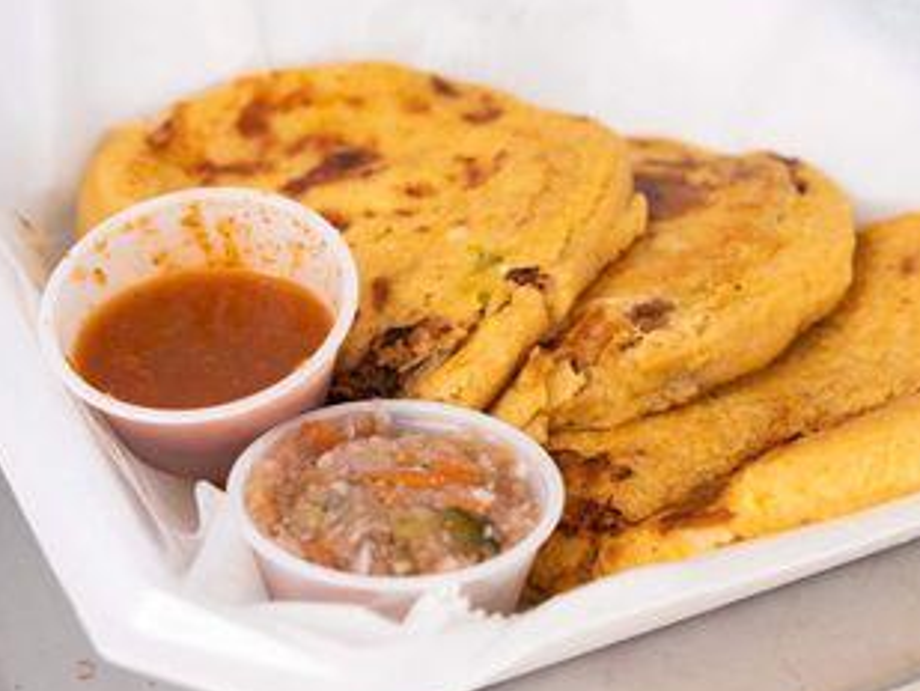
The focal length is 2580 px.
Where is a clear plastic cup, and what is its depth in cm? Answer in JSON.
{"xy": [406, 588], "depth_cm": 48.7}
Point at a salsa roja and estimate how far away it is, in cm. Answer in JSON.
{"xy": [200, 338], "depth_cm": 55.4}
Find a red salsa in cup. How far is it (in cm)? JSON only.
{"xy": [391, 495], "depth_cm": 50.8}
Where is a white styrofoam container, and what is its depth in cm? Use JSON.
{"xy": [448, 644], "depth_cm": 47.6}
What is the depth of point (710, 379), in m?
0.552
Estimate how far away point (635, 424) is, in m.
0.546
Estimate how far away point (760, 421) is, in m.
0.543
